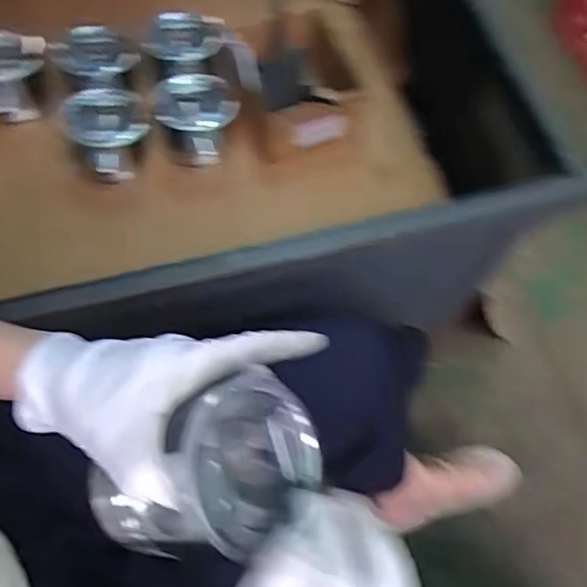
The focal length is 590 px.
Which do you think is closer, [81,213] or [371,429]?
[371,429]

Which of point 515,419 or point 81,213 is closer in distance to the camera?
point 81,213

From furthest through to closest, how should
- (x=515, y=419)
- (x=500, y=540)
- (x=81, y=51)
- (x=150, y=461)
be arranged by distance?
(x=515, y=419)
(x=500, y=540)
(x=81, y=51)
(x=150, y=461)

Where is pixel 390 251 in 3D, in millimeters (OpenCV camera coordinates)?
(92, -40, 558)

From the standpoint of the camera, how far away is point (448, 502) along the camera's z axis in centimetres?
89.5

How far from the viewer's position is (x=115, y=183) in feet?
2.723

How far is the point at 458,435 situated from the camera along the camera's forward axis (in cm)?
118.5

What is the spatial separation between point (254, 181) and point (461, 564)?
735 millimetres

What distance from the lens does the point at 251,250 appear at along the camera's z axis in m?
0.545

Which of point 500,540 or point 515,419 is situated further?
point 515,419

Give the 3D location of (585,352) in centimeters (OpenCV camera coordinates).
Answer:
(60.7, 12.2, 123.0)

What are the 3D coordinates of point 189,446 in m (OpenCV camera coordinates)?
(-0.055, 0.080, 0.310)

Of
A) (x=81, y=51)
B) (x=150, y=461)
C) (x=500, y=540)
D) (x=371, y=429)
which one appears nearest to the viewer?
(x=150, y=461)

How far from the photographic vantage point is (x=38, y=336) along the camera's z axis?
0.371 metres

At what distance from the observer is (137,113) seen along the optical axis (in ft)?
2.487

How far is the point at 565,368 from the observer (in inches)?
48.65

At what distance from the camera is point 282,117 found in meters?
0.811

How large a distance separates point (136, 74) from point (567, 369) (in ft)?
3.300

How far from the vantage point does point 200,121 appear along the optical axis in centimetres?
77.6

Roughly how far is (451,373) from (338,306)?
26.07 inches

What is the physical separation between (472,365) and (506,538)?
329 mm

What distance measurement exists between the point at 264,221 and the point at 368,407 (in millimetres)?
411

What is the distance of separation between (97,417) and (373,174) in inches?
24.99
